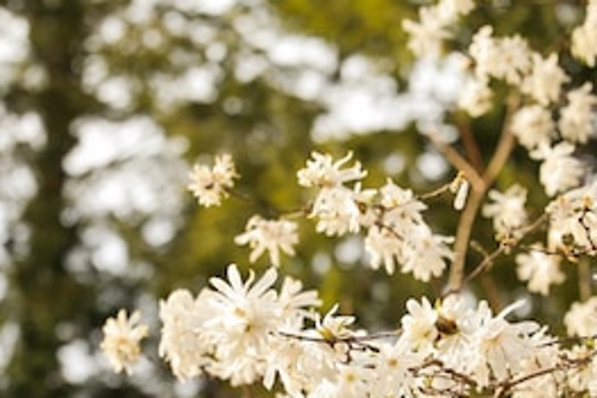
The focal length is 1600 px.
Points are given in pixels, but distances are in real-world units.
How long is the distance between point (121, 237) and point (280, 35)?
1.96 m

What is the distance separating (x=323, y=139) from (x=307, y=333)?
6838 millimetres

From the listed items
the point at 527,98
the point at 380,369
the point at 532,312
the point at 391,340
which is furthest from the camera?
the point at 532,312

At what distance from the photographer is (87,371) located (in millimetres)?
12381

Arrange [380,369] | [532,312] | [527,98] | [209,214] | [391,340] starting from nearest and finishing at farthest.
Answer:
[380,369] < [391,340] < [527,98] < [532,312] < [209,214]

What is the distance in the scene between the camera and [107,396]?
12.5 m

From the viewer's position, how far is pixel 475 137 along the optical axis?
29.8 feet

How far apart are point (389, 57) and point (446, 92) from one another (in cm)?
69

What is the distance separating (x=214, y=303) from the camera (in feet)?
8.05

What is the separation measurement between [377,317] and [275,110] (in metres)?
2.29

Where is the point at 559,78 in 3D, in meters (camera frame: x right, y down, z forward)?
(0.68, -0.31, 4.18)

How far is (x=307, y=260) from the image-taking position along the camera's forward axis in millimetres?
9308

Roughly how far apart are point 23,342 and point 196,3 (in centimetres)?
296

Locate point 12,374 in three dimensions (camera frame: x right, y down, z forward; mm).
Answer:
(-2118, 1293, 11792)

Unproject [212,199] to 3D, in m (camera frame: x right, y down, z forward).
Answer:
(-0.17, 0.00, 3.11)

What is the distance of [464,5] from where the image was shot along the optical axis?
4130 millimetres

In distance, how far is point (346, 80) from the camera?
34.3ft

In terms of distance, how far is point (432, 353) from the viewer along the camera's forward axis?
251 centimetres

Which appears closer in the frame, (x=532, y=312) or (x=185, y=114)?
(x=532, y=312)

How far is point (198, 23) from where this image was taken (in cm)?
1240

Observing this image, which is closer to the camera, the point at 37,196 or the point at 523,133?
the point at 523,133

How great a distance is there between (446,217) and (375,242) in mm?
5547
